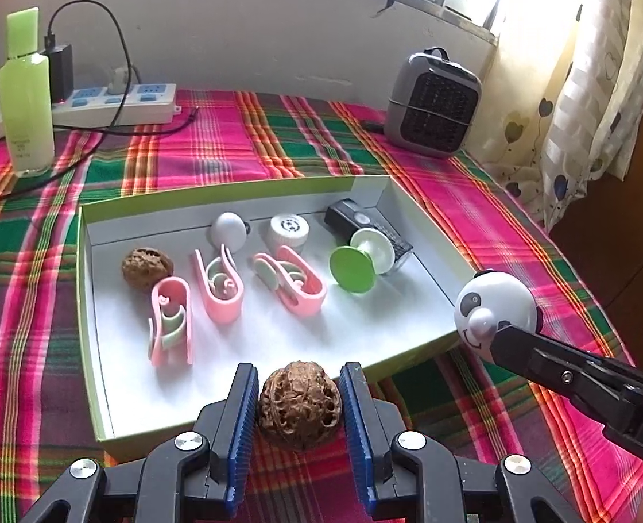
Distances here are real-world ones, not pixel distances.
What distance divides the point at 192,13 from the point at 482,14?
575mm

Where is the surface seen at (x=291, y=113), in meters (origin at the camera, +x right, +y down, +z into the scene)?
(-0.037, -0.198, 0.443)

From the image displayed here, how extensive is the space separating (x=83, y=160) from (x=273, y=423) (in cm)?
30.0

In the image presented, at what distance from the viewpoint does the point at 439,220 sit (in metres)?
0.333

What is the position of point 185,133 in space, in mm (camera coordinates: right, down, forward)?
(-141, -137, 337)

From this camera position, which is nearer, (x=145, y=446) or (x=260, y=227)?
(x=145, y=446)

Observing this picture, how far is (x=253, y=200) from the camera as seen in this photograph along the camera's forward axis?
9.48 inches

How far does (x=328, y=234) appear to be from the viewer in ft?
0.878

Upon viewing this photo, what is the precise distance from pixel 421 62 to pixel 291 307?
13.63 inches

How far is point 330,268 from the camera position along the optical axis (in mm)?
232

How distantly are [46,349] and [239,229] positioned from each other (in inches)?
5.42

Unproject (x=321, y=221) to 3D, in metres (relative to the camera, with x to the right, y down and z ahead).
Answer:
(0.000, -0.031, 0.275)

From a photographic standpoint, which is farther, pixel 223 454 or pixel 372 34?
pixel 372 34

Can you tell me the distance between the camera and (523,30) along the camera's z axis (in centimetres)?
52.1

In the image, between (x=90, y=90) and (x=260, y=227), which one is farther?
(x=90, y=90)

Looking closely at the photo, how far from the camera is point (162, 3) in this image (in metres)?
0.387

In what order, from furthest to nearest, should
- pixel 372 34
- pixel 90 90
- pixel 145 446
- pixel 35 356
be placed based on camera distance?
pixel 372 34
pixel 90 90
pixel 35 356
pixel 145 446

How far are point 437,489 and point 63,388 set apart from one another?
172 mm

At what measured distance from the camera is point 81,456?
11.6 centimetres

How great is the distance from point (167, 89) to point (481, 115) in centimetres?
62.4

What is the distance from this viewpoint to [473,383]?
0.207m

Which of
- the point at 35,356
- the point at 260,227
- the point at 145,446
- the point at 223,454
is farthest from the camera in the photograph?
the point at 260,227

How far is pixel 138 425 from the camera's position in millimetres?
136
